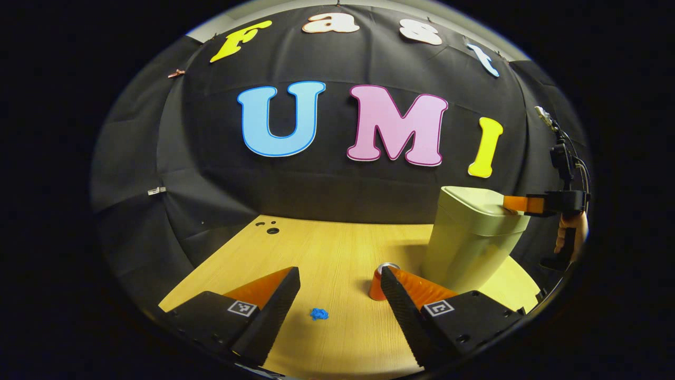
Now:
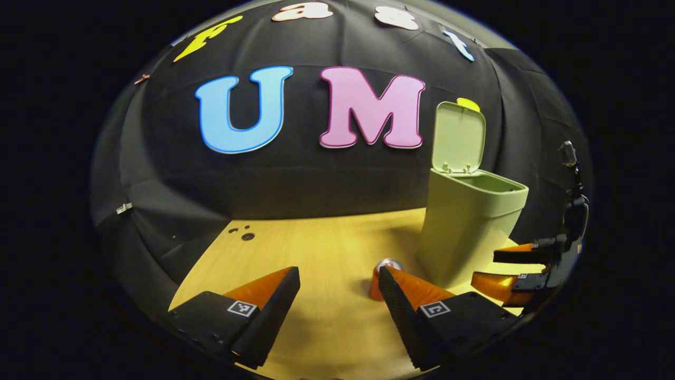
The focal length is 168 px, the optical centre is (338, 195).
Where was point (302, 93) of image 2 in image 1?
[333, 107]
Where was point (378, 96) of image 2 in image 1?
[402, 114]
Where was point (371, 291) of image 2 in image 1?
[370, 292]
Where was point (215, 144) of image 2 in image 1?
[254, 147]
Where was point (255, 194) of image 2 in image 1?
[285, 195]
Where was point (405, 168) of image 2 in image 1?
[424, 184]
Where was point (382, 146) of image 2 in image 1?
[403, 163]
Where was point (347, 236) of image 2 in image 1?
[361, 241]
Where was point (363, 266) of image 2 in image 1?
[369, 269]
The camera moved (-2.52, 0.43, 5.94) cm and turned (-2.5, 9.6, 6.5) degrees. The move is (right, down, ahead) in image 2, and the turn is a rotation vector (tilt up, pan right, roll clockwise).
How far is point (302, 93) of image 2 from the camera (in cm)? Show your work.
Match in image 1: (333, 107)
Lens distortion: too large to triangulate
Depth by eye: about 40.7 cm
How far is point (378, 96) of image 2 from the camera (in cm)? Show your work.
Match in image 1: (402, 114)
Lens distortion: too large to triangulate
Depth by eye: about 43.5 cm
